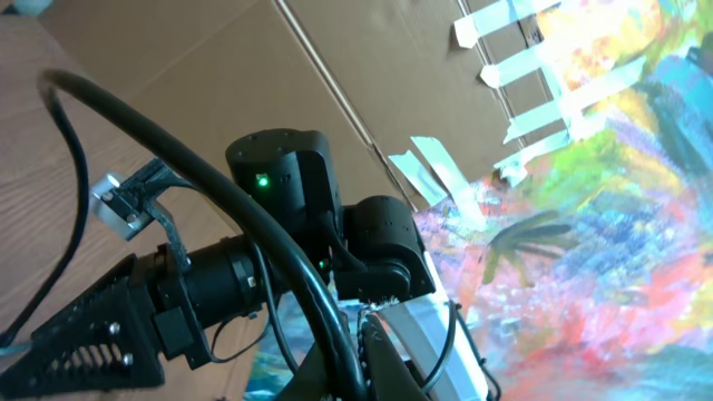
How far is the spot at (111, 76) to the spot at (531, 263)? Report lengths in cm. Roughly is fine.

117 cm

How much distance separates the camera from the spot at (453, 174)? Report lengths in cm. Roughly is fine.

91 cm

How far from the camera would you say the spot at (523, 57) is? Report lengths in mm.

774 mm

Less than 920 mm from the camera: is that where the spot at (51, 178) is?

Yes

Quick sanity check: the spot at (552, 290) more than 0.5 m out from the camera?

Yes

